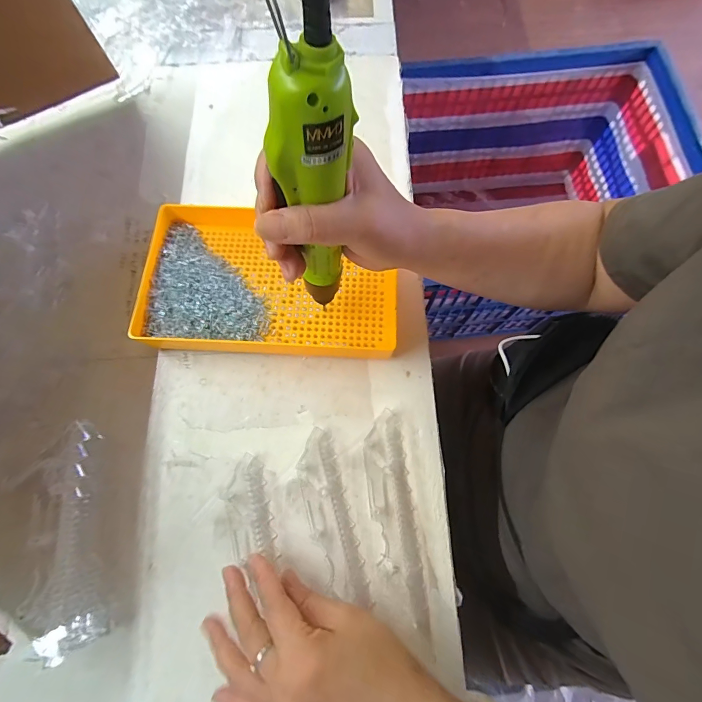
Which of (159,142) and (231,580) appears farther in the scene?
(159,142)

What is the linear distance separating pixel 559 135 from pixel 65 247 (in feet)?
4.276

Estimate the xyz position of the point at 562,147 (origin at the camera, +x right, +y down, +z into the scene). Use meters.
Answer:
(0.667, -0.642, 1.174)

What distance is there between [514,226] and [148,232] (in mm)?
377

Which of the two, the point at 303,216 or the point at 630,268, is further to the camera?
the point at 630,268

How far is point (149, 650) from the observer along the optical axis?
29.4 cm

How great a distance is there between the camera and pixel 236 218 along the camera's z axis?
0.386m

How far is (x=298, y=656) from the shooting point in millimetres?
229

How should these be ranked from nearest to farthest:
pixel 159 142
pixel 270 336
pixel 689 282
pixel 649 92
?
pixel 689 282 < pixel 270 336 < pixel 159 142 < pixel 649 92

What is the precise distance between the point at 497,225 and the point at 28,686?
51.2 centimetres

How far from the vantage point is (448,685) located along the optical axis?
29.0 centimetres

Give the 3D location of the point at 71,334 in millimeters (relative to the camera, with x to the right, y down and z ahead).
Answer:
(-279, -16, 370)

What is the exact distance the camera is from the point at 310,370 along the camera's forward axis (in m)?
0.364

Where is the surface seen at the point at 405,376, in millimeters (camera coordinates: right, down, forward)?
(53, 25, 363)

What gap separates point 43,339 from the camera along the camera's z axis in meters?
0.366

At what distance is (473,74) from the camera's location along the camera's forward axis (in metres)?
0.924

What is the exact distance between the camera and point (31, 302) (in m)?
0.375

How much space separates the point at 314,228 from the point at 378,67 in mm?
404

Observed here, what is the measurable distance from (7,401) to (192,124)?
14.62 inches

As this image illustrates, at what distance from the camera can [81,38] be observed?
0.408 meters

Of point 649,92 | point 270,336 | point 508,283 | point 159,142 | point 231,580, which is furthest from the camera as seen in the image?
point 649,92

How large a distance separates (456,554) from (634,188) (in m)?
1.097

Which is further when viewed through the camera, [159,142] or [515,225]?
[159,142]
